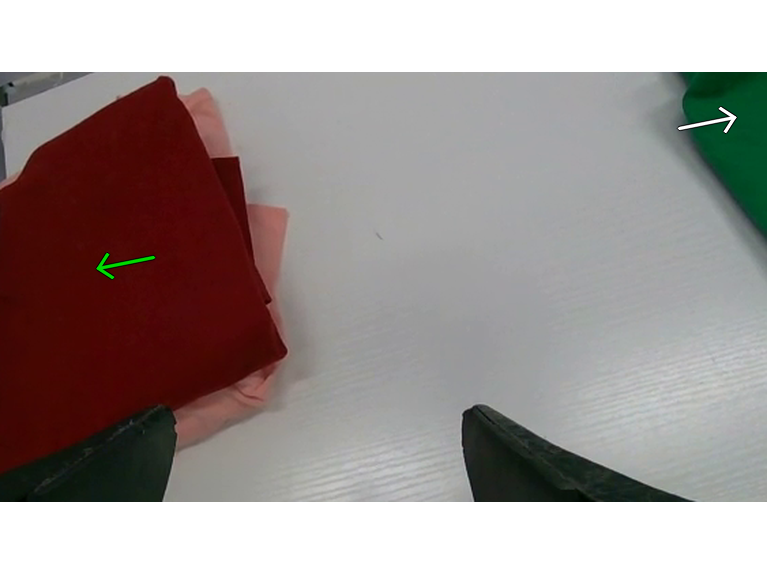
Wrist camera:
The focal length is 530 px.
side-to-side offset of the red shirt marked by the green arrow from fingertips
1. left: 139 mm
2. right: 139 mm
1
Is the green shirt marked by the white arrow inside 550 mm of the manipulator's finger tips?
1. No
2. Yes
2
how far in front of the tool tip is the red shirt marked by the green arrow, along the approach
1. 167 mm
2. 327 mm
1
